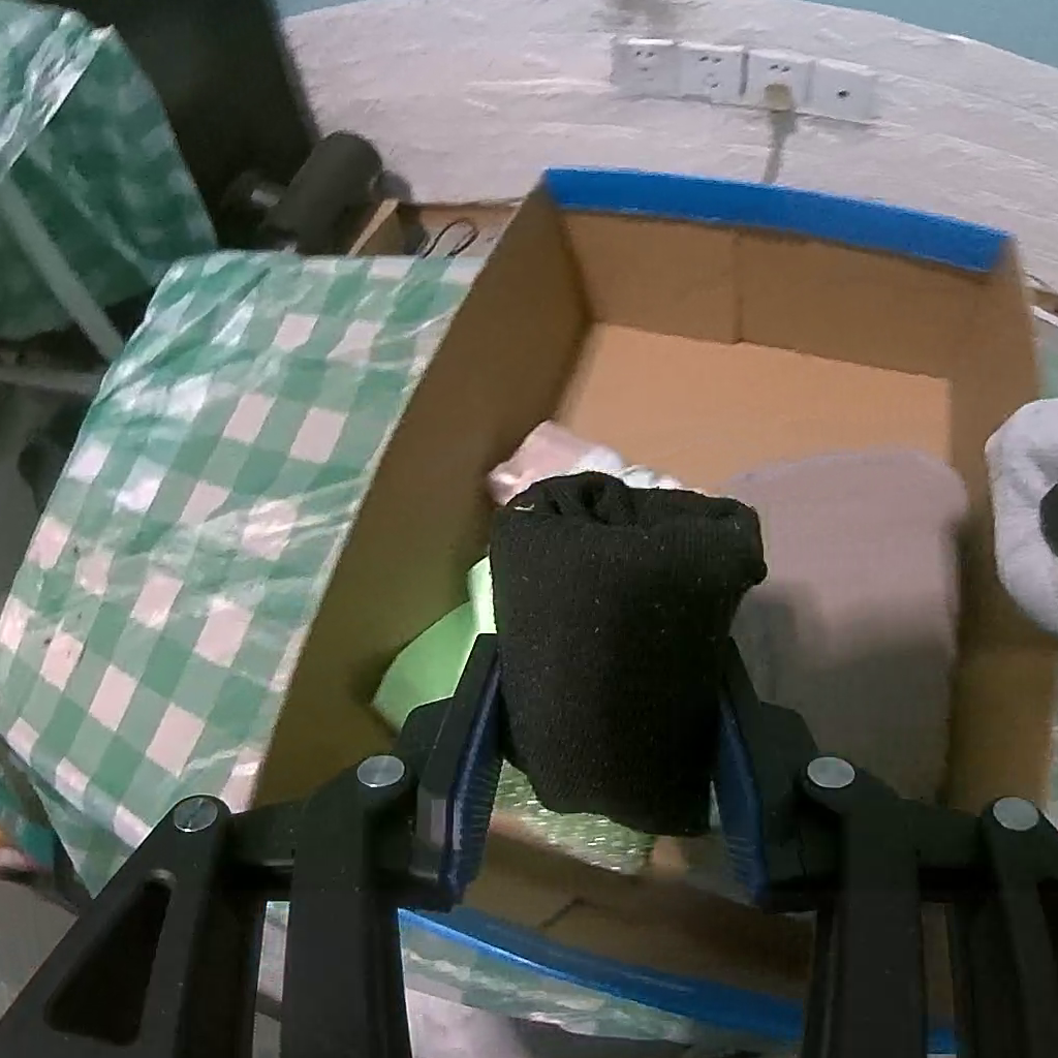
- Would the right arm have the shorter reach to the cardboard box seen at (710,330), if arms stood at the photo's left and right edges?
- yes
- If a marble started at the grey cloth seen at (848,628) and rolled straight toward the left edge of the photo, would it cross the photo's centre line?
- yes
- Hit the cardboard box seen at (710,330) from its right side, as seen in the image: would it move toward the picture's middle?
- yes
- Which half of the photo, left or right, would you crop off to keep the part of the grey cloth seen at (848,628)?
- left
